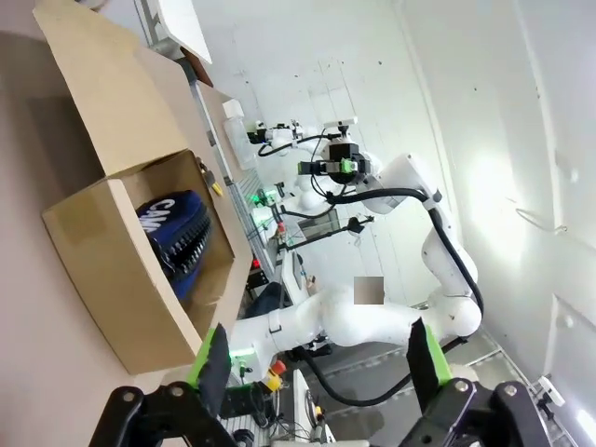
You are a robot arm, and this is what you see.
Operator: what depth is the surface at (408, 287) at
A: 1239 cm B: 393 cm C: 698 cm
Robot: B: 393 cm
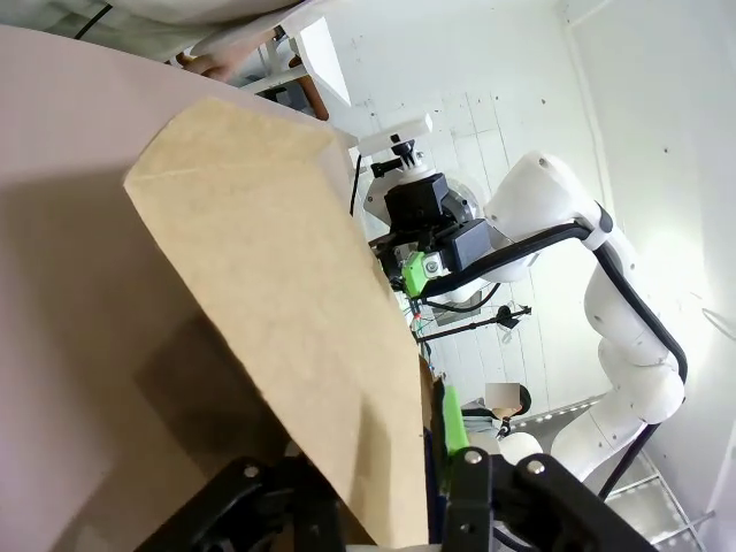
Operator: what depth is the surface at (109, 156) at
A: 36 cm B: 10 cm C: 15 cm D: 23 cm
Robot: C: 15 cm
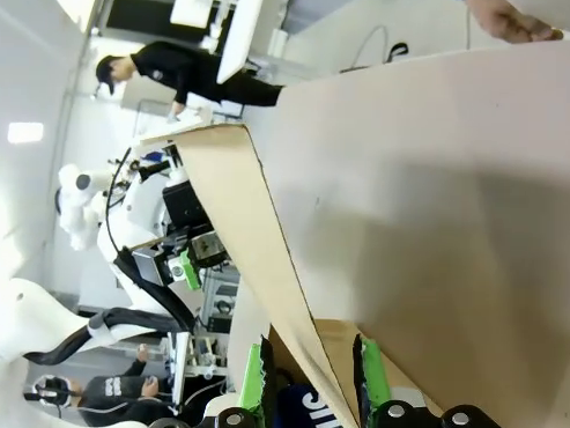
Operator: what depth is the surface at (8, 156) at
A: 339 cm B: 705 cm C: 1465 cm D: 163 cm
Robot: A: 339 cm
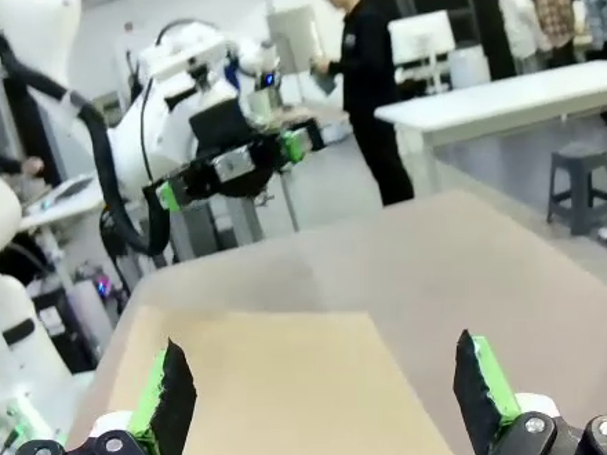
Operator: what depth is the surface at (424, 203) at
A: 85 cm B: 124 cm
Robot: A: 85 cm
